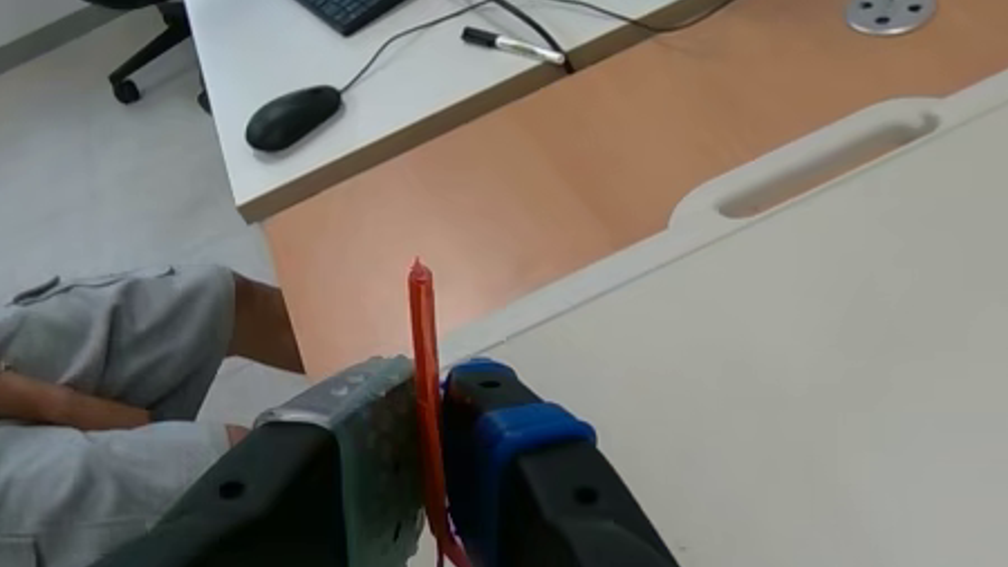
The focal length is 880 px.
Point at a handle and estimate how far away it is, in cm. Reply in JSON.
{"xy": [852, 142], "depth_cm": 38.8}
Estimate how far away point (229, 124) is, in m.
0.940
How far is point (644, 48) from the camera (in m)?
0.838
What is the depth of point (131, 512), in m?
0.901
